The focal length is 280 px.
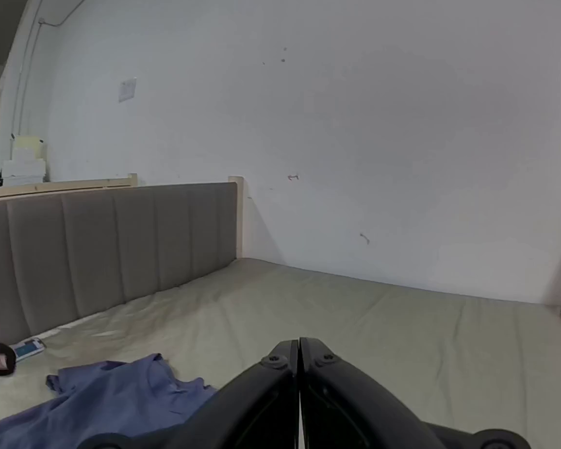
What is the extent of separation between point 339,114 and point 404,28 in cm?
46.2

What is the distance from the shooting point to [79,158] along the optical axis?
2039mm

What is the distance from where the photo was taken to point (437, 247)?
923 mm

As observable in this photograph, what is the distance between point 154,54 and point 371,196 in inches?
63.54

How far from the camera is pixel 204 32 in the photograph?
50.23 inches

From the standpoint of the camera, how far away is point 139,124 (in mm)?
1583

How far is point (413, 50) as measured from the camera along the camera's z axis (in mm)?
843

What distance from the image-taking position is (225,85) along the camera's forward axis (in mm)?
1253

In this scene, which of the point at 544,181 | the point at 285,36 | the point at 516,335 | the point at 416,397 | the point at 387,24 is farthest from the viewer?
the point at 285,36

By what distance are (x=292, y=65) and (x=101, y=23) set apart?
228.6cm

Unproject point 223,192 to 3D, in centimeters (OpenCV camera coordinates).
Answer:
(-24.2, -13.5, 115.0)

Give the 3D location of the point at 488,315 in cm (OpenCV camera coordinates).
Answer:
(67.4, 30.2, 69.8)

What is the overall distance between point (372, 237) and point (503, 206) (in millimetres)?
526

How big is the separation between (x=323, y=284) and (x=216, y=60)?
1216 mm

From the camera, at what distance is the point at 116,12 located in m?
1.684

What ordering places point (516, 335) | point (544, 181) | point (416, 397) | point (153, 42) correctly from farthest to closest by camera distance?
point (153, 42)
point (544, 181)
point (516, 335)
point (416, 397)

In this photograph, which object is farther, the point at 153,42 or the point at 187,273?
the point at 153,42

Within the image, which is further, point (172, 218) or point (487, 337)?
point (172, 218)

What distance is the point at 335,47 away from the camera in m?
0.981

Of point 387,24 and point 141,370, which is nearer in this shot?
point 141,370

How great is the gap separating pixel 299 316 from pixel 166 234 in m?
0.513

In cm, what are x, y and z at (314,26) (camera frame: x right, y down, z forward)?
(13.3, -86.6, 100.4)

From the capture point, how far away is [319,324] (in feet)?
2.332
